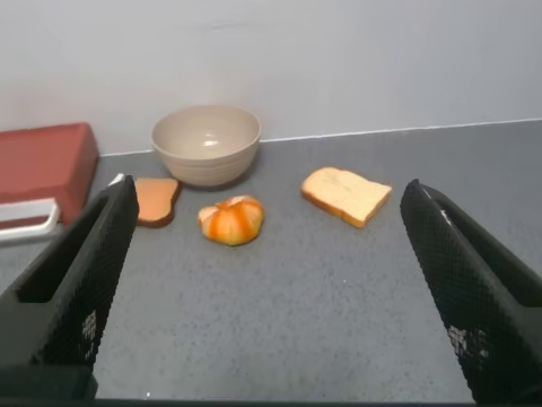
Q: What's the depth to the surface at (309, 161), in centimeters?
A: Its depth is about 74.0 centimeters.
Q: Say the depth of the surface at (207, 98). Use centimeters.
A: 72.5 centimeters or so.
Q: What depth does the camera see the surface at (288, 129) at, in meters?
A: 0.796 meters from the camera.
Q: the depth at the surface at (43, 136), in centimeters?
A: Close to 67.3 centimeters.
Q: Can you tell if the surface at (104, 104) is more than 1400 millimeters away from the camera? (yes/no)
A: no
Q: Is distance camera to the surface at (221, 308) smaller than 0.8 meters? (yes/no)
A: yes
